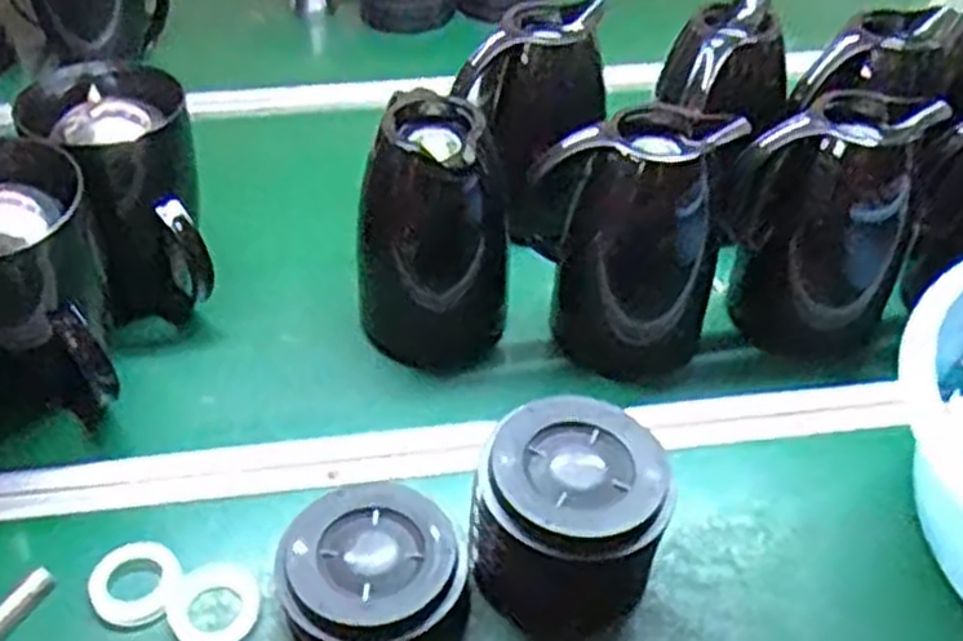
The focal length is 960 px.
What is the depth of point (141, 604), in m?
0.649
